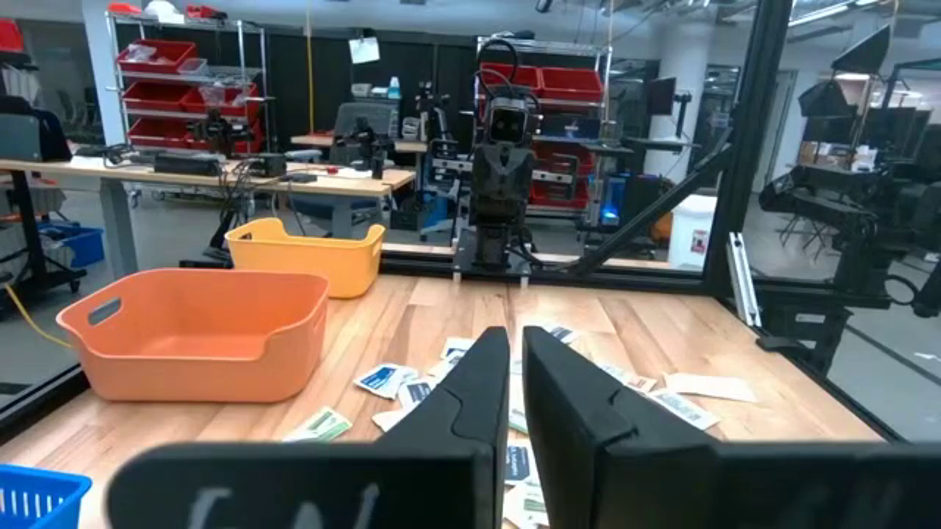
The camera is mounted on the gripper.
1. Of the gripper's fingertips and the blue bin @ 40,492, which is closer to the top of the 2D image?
The gripper's fingertips are closer to the top edge than the blue bin @ 40,492.
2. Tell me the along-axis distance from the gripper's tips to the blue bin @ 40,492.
3.9 inches in the pointing direction.
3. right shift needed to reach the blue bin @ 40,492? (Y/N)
N
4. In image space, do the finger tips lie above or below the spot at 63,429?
The finger tips appear above the spot at 63,429 in the image.
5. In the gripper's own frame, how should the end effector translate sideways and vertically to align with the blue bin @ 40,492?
It's 9.6 inches left and 5.7 inches down.
